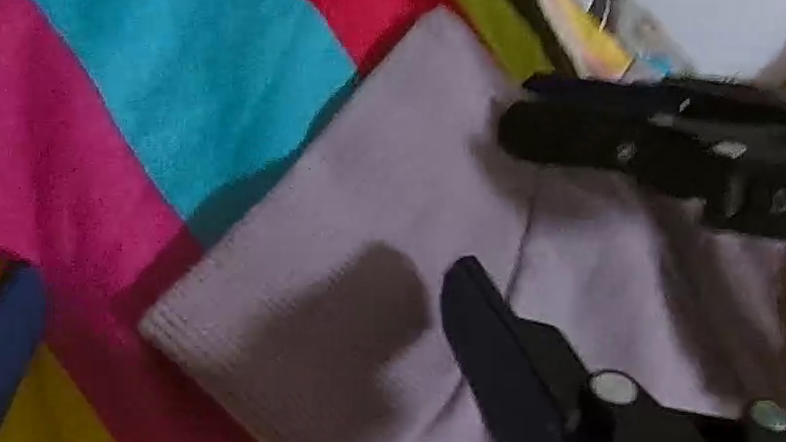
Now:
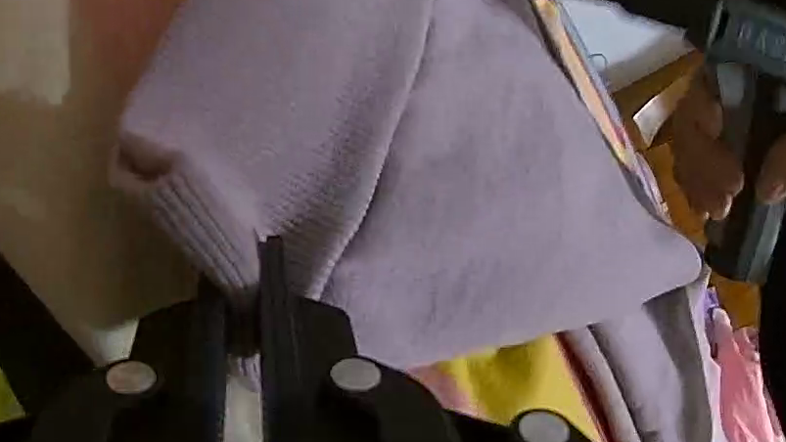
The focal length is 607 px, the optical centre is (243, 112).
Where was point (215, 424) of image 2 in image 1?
on the gripper
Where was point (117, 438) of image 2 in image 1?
on the gripper
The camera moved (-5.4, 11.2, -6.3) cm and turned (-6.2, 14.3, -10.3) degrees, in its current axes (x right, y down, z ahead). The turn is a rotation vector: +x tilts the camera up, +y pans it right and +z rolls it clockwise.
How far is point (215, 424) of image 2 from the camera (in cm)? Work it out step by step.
Same point in image 1: it moves with the camera, so can't triangulate
Depth ≈ 7.3 cm
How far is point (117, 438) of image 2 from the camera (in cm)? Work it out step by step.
Same point in image 1: it moves with the camera, so can't triangulate
Depth ≈ 6.6 cm
